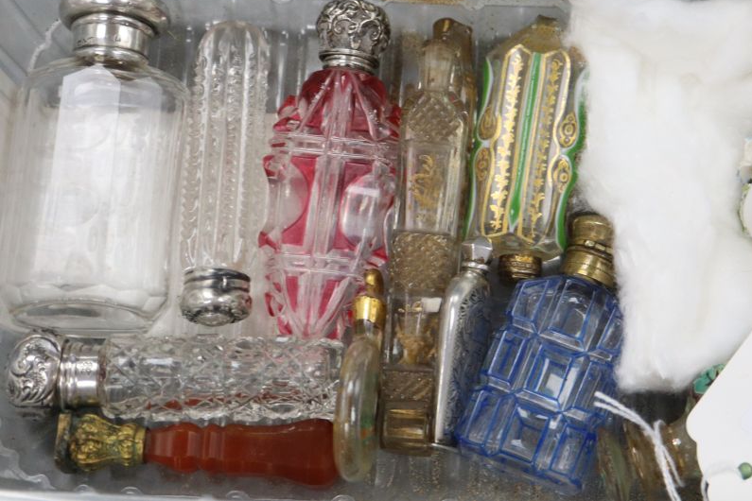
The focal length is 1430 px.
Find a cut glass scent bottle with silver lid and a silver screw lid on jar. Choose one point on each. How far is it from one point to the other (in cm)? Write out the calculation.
Cut glass scent bottle with silver lid: pixel (330, 176), depth ≈ 45.9 cm
Silver screw lid on jar: pixel (113, 18), depth ≈ 44.8 cm
Difference in the image plane ≈ 8.3 cm
Depth difference = 45.9 - 44.8 = 1.1 cm
Straight-line distance = √(difference in the image plane² + depth difference²) = √(8.3² + 1.1²) = 8.4 cm
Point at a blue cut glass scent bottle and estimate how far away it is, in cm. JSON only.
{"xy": [550, 368], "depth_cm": 43.7}
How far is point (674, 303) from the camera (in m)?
0.437
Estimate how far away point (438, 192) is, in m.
0.458
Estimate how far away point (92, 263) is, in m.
0.445
